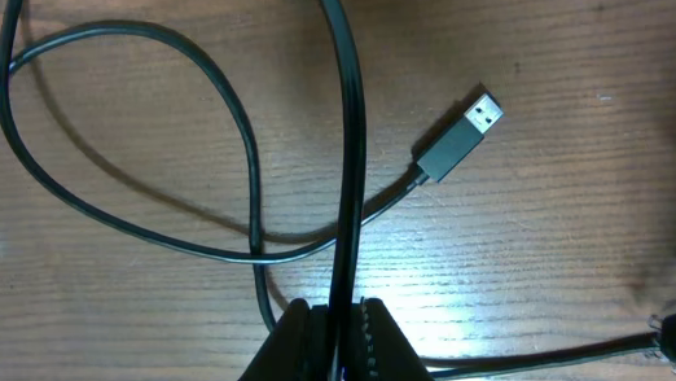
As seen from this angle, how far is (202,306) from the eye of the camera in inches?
7.86

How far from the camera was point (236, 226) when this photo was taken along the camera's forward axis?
0.19m

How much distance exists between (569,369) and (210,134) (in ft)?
0.64

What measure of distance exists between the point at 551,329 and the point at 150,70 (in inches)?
8.32

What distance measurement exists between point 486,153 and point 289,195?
86mm

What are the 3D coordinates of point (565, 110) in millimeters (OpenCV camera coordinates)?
(94, -33, 172)

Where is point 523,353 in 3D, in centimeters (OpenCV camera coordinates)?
(8.5, 7.4, 19.4)

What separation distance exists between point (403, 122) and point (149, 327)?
15.4 cm

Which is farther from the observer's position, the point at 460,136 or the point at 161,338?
the point at 161,338

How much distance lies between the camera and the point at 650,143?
0.567ft

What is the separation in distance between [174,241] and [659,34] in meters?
0.22

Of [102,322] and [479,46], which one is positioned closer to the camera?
[479,46]

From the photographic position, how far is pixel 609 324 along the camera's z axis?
0.621ft

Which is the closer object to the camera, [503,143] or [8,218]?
[503,143]

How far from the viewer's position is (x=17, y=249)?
0.655ft

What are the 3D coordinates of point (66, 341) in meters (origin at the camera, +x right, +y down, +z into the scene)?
(-0.134, 0.074, 0.208)

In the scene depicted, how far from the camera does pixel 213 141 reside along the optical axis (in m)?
0.18

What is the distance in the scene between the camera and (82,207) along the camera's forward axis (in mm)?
192

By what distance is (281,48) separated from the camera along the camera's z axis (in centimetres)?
17.4

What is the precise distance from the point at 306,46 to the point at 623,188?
0.15 m

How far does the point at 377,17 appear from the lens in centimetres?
17.0
